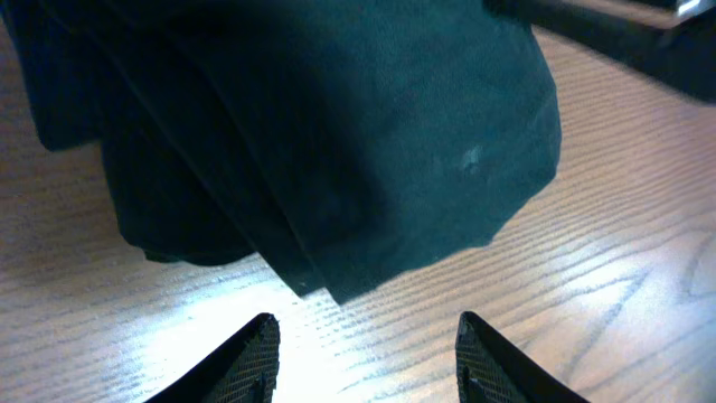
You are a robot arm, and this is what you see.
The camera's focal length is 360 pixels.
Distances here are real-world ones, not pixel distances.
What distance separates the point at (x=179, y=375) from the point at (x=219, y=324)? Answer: 22 millimeters
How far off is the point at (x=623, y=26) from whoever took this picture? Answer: 99 millimeters
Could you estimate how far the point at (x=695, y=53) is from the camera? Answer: 89 millimeters
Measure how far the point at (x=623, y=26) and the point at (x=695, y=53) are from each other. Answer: 19 millimeters
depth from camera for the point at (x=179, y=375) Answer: 128 millimeters
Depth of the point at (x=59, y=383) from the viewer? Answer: 114 millimeters
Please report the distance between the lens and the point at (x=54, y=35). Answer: 93 millimeters
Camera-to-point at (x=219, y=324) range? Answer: 133 millimeters
